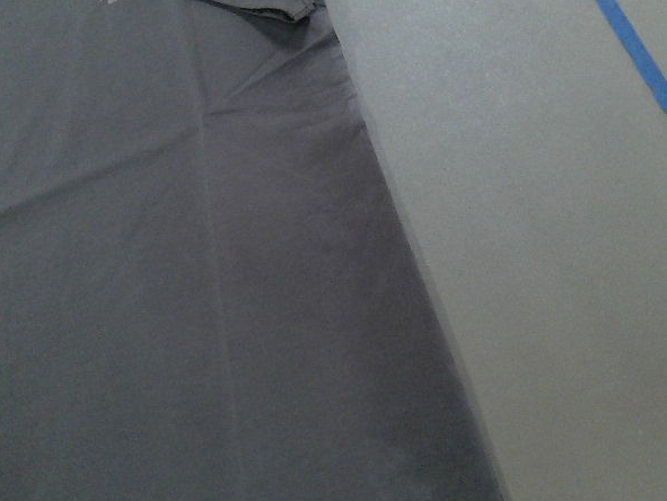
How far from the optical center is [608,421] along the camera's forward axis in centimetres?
25.1

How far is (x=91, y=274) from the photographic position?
1.176 feet

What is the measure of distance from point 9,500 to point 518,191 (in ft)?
1.20

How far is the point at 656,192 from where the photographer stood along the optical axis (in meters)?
0.27

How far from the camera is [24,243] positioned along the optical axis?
38.2 cm

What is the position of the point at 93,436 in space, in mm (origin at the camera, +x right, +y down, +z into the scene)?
(-149, 115, 326)

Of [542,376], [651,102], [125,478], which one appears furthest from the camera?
[125,478]

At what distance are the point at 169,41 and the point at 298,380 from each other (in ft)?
0.90

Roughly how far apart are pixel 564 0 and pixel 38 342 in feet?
1.33

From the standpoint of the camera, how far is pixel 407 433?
0.28m

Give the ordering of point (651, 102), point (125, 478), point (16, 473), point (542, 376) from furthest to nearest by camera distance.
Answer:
point (16, 473)
point (125, 478)
point (651, 102)
point (542, 376)

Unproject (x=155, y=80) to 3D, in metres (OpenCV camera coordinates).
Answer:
(-0.132, -0.126, 0.389)

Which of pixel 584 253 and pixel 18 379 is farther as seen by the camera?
pixel 18 379

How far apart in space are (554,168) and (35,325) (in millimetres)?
349

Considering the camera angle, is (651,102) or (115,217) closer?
(651,102)

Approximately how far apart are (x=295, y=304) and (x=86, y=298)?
0.492 ft

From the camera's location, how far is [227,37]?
38.1 cm

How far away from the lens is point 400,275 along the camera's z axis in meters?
0.30

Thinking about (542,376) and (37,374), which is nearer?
(542,376)

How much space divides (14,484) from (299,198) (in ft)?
0.84

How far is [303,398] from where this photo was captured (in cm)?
29.5

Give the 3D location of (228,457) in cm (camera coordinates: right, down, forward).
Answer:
(-6.0, 11.8, 29.8)

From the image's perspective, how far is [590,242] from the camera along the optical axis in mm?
274
